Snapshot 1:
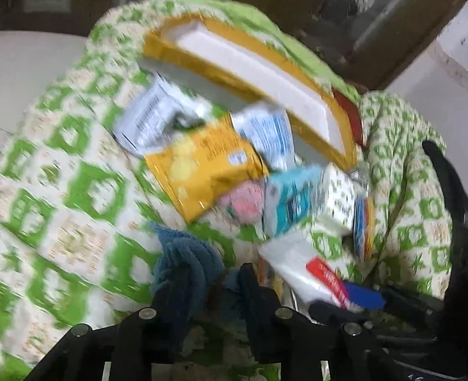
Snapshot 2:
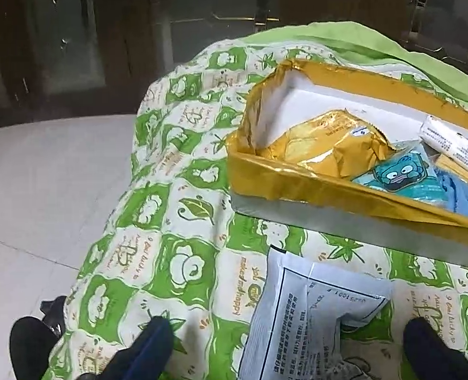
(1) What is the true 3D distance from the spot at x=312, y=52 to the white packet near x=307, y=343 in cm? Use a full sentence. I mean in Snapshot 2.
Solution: As the crow flies, the spot at x=312, y=52 to the white packet near x=307, y=343 is 30.8 cm.
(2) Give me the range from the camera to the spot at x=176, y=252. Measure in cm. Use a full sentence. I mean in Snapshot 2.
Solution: The distance from the camera to the spot at x=176, y=252 comes out to 15.8 cm.
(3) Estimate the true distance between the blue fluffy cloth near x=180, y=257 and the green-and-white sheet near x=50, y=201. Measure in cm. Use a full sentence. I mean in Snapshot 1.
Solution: A string stretched from the blue fluffy cloth near x=180, y=257 to the green-and-white sheet near x=50, y=201 would measure 10.2 cm.
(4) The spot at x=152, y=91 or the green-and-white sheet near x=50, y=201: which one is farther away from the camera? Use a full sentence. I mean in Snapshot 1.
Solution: Comparing how far the spot at x=152, y=91 and the green-and-white sheet near x=50, y=201 are from the camera, the farther is the spot at x=152, y=91.
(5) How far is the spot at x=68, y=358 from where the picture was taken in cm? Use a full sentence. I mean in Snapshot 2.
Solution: In camera coordinates, the spot at x=68, y=358 has a depth of 13.6 cm.
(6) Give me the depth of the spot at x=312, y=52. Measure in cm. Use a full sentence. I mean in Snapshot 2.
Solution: The distance between the lens and the spot at x=312, y=52 is 30.5 cm.
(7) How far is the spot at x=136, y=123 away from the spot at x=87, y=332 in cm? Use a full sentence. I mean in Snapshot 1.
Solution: The segment joining the spot at x=136, y=123 and the spot at x=87, y=332 has a length of 15.6 cm.
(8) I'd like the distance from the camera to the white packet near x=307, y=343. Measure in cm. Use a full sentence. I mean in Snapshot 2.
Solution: The camera sees the white packet near x=307, y=343 at a depth of 10.8 cm.
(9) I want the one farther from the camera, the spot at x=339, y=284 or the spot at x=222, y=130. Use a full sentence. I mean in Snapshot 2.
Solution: Given the spot at x=339, y=284 and the spot at x=222, y=130, the farther one from the lens is the spot at x=222, y=130.
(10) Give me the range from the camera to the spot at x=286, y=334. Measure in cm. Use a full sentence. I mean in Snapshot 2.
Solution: The spot at x=286, y=334 lies at roughly 11.0 cm from the camera.
